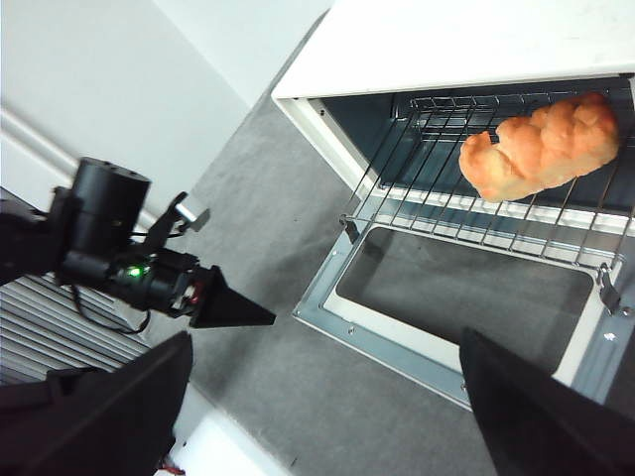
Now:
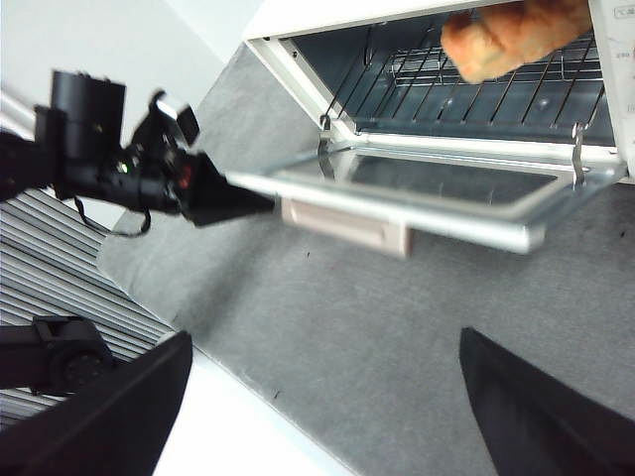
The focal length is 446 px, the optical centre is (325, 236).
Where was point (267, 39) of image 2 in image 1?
[296, 98]
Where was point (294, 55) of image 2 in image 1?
[321, 113]
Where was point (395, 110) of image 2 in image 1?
[420, 167]
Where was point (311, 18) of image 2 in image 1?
[341, 83]
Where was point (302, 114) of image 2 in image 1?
[326, 165]
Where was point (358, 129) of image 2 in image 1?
[382, 183]
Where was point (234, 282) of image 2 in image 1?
[252, 333]
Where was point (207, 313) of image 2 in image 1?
[224, 366]
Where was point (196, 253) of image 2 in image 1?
hidden
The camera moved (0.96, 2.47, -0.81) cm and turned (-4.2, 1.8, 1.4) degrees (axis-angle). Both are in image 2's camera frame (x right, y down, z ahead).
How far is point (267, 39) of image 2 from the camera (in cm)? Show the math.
Same point in image 1: (296, 98)
Lens distortion: small
With the camera's turn undone = (296, 98) rotated by (4.2, -1.8, -1.4) degrees = (277, 62)
Parallax in y = 62 - 39 = 23 px
Pixels from centre = 62 - 236 = -174 px
Depth = (focal length * move down - pixels from centre * move ahead) / parallax = (446 * 2.47 - (-174) * (-0.81)) / 23 = (1101.62 - 140.94) / 23 = 960.68 / 23 = 41.8 cm
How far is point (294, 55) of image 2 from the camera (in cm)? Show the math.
Same point in image 1: (321, 113)
Lens distortion: small
With the camera's turn undone = (321, 113) rotated by (4.2, -1.8, -1.4) degrees = (303, 77)
Parallax in y = 77 - 55 = 22 px
Pixels from centre = 77 - 236 = -159 px
Depth = (focal length * move down - pixels from centre * move ahead) / parallax = (446 * 2.47 - (-159) * (-0.81)) / 22 = (1101.62 - 128.79) / 22 = 972.83 / 22 = 44.2 cm
